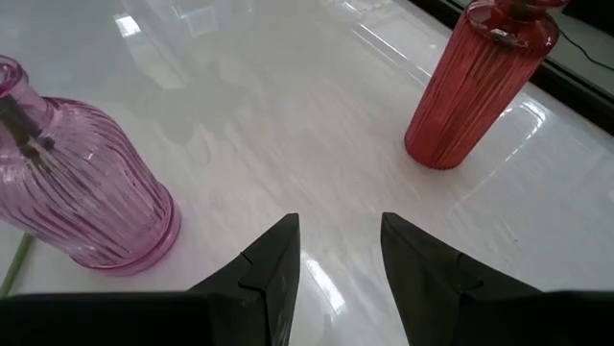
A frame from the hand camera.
Is the red-tulip vase at (470, 91) within a radius of 90 millimetres around the gripper fingertips? (yes/no)
=> No.
